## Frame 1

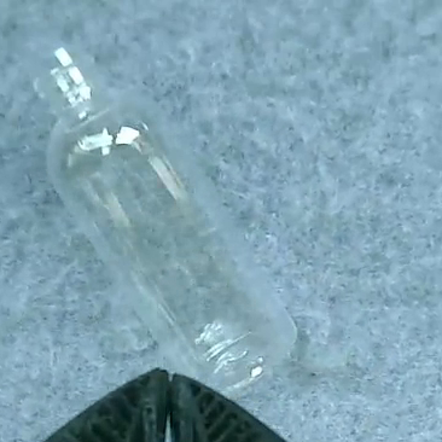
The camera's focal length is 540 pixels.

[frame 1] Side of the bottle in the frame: left.
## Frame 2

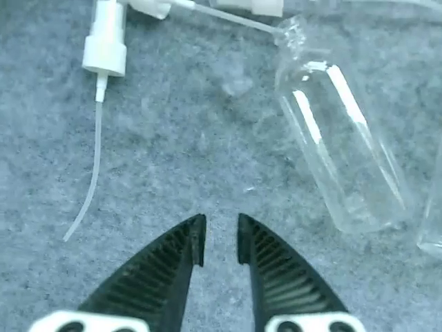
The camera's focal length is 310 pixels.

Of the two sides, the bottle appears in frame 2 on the right.
